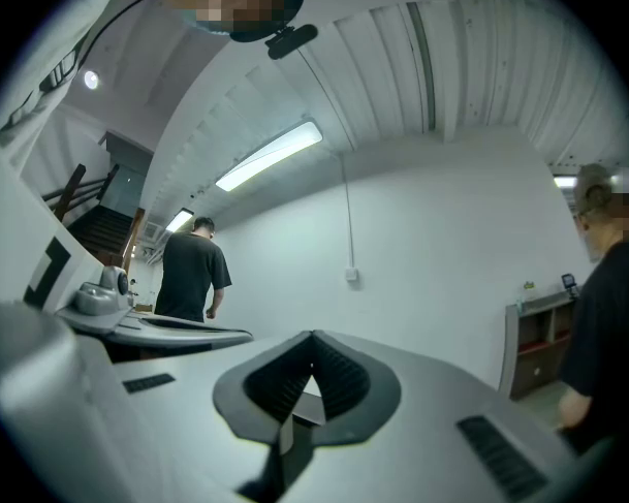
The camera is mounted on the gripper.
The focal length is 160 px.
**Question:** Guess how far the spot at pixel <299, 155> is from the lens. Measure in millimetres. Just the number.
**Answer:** 1501

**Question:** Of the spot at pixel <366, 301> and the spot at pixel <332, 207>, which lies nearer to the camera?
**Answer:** spot at pixel <366, 301>

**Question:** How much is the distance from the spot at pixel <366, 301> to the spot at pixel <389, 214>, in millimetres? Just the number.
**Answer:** 662

